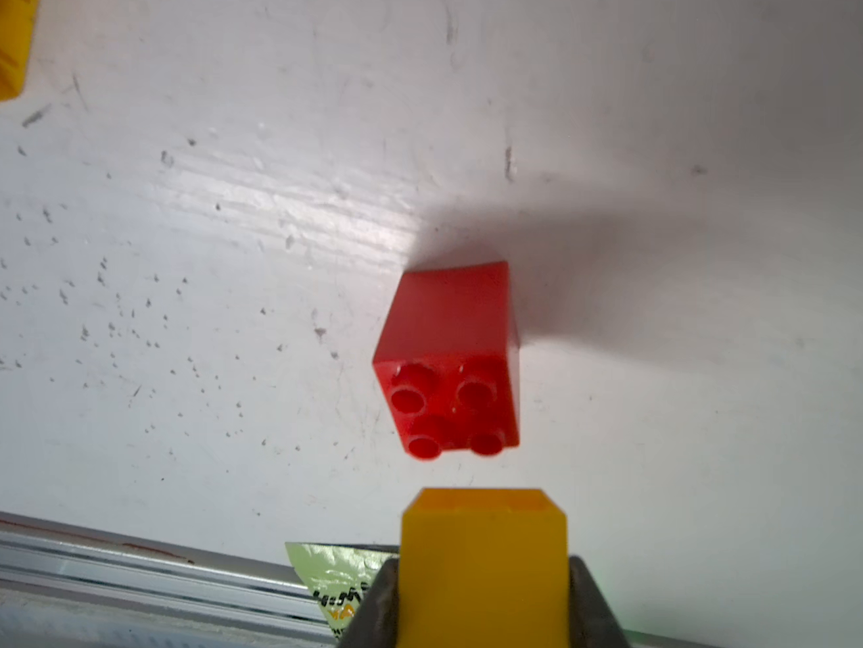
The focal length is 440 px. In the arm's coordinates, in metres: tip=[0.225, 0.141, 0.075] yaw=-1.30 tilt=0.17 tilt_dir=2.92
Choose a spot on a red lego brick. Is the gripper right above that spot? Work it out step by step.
Red lego brick: at (444, 361)
Going straight down, the gripper lands at: (486, 581)
Gap right in the image ~ -0.013 m
Gap up in the image ~ 0.032 m
Image right, in the arm's axes = (cos(yaw), sin(yaw)) = (cos(-1.30), sin(-1.30)) = (0.267, -0.964)
Image up, in the arm's axes = (-sin(yaw), cos(yaw)) = (0.964, 0.267)
Move = gap right * image right + gap up * image up = -0.013 * (0.267, -0.964) + 0.032 * (0.964, 0.267) = (0.027, 0.021) m
Target = tip + move = (0.225, 0.141) + (0.027, 0.021) = (0.252, 0.162) m
Length of the move = sqrt(0.027**2 + 0.021**2) = 0.034 m
Lined up (within 0.02 m)? 0.034 >= 0.02, so no
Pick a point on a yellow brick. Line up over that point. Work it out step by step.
Yellow brick: at (484, 556)
Going straight down, the gripper lands at: (486, 581)
Gap right in the image ~ 0.000 m
Gap up in the image ~ 0.018 m
Image right, in the arm's axes = (cos(yaw), sin(yaw)) = (cos(-1.30), sin(-1.30)) = (0.267, -0.964)
Image up, in the arm's axes = (-sin(yaw), cos(yaw)) = (0.964, 0.267)
Move = gap right * image right + gap up * image up = 0.000 * (0.267, -0.964) + 0.018 * (0.964, 0.267) = (0.017, 0.005) m
Target = tip + move = (0.225, 0.141) + (0.017, 0.005) = (0.242, 0.146) m
Length of the move = sqrt(0.017**2 + 0.005**2) = 0.018 m
Lined up before moving (within 0.02 m)? 0.018 < 0.02, so yes
